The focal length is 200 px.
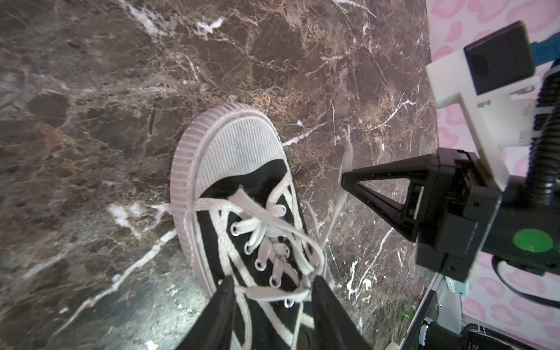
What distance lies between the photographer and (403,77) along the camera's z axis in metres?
0.379

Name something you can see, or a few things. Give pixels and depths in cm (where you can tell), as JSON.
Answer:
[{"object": "eyelets", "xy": [260, 264], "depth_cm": 14.0}, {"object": "laces", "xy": [266, 231]}]

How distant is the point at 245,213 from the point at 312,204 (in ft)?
0.383

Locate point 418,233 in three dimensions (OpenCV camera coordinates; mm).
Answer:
(121, 45, 162)

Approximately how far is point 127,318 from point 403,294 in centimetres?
46.2

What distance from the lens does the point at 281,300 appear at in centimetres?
12.8

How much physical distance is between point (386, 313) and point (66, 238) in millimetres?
444

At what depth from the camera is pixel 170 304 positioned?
5.78 inches

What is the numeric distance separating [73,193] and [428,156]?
26.2 centimetres

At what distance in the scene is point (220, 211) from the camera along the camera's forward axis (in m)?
0.130

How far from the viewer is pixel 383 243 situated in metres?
0.339

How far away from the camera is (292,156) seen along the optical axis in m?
0.216

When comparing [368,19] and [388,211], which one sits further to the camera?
[368,19]

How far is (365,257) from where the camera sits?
0.305 metres

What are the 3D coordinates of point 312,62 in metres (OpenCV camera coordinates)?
(0.048, -0.125, 0.232)

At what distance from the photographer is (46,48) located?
0.360ft

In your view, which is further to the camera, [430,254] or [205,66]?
[205,66]
